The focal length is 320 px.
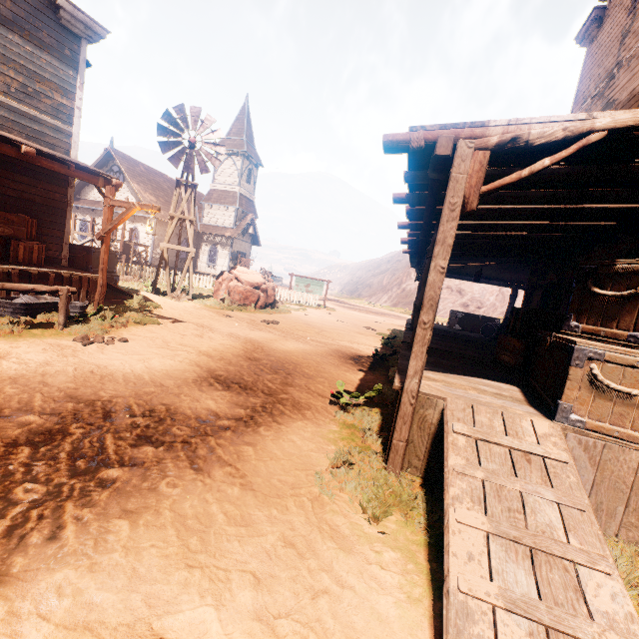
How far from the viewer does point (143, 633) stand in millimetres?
1655

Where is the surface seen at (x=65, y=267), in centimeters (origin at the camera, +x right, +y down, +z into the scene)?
(-777, -160, 977)

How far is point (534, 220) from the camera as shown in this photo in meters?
5.81

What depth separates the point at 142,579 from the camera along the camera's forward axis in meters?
1.93

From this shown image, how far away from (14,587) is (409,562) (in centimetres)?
246

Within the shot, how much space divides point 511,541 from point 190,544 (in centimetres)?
222

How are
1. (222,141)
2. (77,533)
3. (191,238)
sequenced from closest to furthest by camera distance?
(77,533) → (191,238) → (222,141)

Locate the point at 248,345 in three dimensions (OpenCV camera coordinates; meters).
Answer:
(-1.87, 0.69, 8.38)

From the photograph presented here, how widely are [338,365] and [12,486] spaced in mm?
6202

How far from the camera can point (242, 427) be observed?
399 centimetres

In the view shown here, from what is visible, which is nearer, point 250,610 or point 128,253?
point 250,610

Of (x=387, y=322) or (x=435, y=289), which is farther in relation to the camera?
(x=387, y=322)

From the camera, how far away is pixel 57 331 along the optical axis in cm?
649

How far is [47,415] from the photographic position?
346 centimetres

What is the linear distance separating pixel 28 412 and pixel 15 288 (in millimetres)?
3820

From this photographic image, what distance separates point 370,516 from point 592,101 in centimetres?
1338

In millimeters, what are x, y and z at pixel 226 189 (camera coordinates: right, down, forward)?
(-9578, -13369, 32781)

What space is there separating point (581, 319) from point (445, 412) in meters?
2.07

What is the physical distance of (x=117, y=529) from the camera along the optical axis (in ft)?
7.29

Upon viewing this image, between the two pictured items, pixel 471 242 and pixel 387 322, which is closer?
pixel 471 242

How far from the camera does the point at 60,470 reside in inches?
106

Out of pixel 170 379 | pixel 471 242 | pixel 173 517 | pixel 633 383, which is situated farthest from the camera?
pixel 471 242

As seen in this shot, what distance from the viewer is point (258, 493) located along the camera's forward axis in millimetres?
2842
